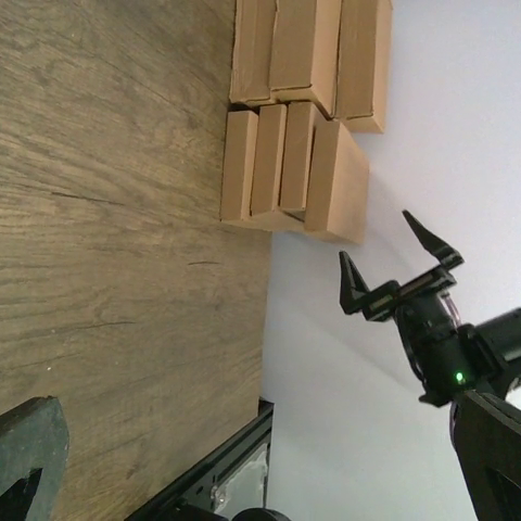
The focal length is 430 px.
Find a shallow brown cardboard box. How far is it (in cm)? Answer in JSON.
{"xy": [305, 116], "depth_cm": 51.4}
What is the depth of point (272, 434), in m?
0.756
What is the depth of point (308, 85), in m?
0.487
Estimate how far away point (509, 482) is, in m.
0.078
